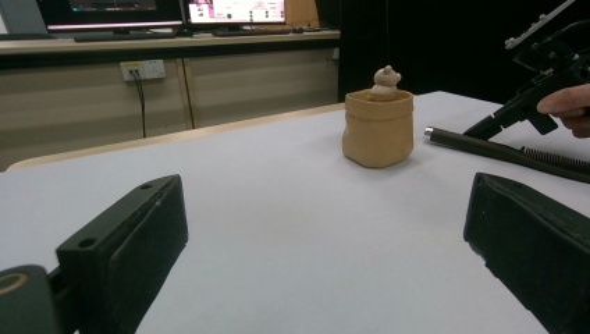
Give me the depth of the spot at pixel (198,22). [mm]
About 1647 millimetres
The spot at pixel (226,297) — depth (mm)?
About 192 millimetres
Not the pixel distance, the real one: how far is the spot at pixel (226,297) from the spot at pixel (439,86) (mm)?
About 1295 millimetres
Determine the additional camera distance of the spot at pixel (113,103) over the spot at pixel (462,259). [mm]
About 1077 millimetres
